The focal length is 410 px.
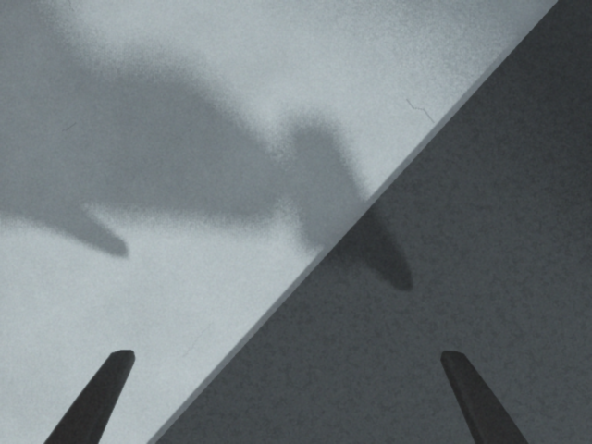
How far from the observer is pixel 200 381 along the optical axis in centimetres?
16.0

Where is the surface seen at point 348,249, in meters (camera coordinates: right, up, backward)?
(0.020, -0.010, -0.155)

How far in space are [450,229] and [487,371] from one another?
53 millimetres

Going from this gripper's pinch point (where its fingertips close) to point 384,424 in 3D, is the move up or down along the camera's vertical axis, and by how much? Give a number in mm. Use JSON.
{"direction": "down", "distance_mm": 33}

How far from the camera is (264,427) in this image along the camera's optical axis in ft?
0.505

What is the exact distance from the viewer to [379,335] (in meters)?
0.152

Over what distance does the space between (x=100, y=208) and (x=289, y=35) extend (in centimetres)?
10.3

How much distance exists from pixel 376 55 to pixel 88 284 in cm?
14.7

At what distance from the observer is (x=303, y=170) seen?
0.526 feet

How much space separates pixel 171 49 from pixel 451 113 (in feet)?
0.377

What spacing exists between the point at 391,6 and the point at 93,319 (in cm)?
17.2

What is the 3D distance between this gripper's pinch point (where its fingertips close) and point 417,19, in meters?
0.134

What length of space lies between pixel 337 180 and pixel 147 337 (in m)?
0.097

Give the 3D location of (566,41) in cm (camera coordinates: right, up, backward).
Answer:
(10.0, 6.7, -15.2)

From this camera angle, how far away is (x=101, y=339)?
0.537 feet

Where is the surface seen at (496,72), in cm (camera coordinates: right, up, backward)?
(7.5, 5.6, -15.3)

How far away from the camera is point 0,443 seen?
0.165 meters

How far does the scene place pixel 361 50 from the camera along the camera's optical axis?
0.161 m

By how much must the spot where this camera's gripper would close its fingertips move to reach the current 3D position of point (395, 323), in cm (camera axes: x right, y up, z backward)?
(3.9, 0.3, -2.7)

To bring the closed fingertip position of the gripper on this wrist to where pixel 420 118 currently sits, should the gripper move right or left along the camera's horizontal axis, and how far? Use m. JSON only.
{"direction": "right", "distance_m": 0.050}

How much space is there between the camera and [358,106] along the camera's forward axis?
0.160 meters

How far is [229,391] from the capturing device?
15.6 centimetres
